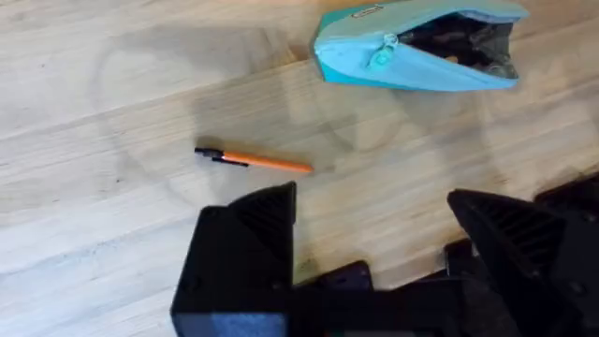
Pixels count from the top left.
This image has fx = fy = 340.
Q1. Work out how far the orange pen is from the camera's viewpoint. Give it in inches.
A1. 16.2 in

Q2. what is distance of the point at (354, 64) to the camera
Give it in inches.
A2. 14.2 in

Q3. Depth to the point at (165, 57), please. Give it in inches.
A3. 14.3 in

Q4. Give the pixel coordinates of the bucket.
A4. I can't answer that: there isn't a bucket in the photo.

